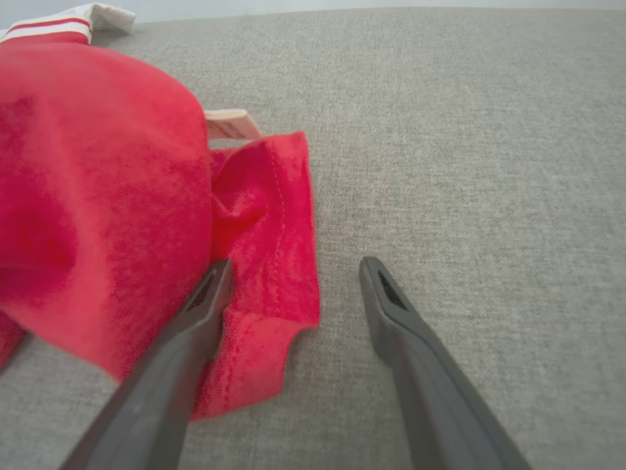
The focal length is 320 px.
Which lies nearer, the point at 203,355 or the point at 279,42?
the point at 203,355

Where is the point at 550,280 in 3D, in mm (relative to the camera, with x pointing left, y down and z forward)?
(-71, 14, 96)

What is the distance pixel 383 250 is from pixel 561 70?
0.488ft

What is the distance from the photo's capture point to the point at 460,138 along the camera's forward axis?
0.434ft

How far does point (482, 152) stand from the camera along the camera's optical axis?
0.127 metres

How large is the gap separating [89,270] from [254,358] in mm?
43

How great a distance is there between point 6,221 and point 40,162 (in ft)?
0.045

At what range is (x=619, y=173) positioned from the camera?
4.66 inches

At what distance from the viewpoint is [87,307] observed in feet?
0.223

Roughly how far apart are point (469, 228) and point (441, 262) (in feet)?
0.058

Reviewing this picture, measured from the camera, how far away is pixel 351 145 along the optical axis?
0.437 ft

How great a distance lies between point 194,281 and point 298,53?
0.508 ft

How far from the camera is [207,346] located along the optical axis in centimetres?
8.1

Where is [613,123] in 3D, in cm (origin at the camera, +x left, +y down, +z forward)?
(-13.0, -4.8, 13.5)

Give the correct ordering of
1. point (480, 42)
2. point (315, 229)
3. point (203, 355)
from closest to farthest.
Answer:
point (203, 355) < point (315, 229) < point (480, 42)

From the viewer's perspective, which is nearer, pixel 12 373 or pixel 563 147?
pixel 12 373

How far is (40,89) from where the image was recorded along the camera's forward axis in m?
0.058

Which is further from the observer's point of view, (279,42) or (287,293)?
(279,42)

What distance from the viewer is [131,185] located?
0.070 meters

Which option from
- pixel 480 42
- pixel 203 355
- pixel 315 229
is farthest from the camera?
pixel 480 42

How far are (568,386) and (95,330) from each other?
0.378 ft

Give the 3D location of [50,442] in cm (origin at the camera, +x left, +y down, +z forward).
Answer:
(7.0, 5.5, 8.0)

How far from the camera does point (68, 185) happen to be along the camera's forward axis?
0.204 feet
